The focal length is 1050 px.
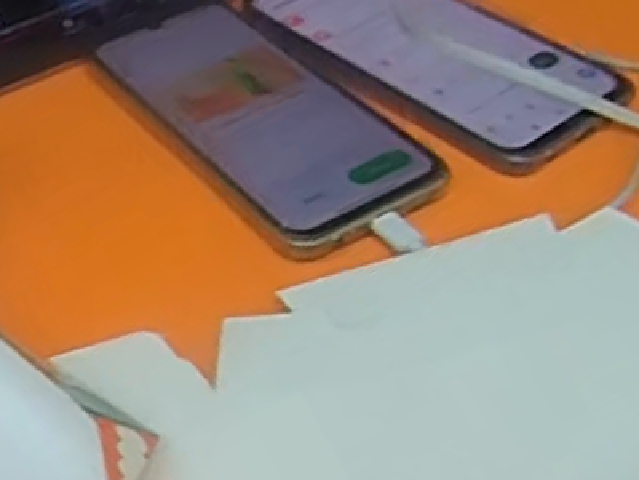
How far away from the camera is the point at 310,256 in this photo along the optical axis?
0.405m

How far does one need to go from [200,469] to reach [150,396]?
3.3 centimetres

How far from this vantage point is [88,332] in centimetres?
37.3

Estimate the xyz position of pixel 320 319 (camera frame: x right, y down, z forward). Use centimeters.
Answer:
(-0.1, 2.8, 38.4)

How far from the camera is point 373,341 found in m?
0.378

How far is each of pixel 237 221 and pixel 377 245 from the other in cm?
5.4

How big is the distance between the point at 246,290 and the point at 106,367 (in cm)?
6.3

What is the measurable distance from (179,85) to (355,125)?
0.081m

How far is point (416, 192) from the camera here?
42.8cm

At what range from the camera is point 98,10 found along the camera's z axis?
0.508 metres

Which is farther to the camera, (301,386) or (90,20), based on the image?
(90,20)

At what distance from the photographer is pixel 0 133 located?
0.455m

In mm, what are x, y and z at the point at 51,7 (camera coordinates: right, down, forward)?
(-130, -114, 502)

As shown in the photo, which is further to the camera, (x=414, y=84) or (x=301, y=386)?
(x=414, y=84)

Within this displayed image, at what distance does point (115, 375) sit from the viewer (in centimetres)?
35.4

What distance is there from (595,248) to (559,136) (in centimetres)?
7.2

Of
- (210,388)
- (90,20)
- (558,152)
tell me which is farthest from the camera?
(90,20)

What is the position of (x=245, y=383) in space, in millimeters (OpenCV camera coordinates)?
(-26, 49, 360)

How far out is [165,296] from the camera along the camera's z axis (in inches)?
15.25

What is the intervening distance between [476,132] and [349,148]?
0.054 meters

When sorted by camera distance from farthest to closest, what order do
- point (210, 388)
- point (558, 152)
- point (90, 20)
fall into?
point (90, 20) → point (558, 152) → point (210, 388)

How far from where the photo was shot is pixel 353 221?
417 mm
